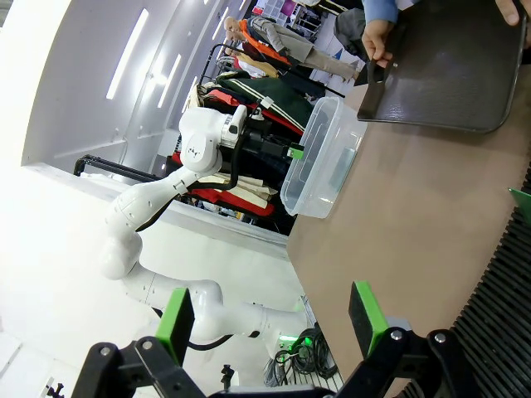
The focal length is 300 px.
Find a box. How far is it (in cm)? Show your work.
Location: (323, 158)
Edge pixels: (300, 214), (345, 105)
Span in the image = √((345 - 300)² + (214 - 105)²) = 118 px
Real span ≈ 29.2 cm
Depth = focal length · real span / span in the image = 300 · 29.2 / 118 = 74.2 cm
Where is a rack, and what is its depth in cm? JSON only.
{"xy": [506, 308], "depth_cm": 22.4}
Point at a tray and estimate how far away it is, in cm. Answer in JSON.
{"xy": [452, 67], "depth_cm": 41.2}
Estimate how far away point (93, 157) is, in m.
2.065
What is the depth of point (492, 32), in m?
0.318
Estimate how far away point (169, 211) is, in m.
2.110
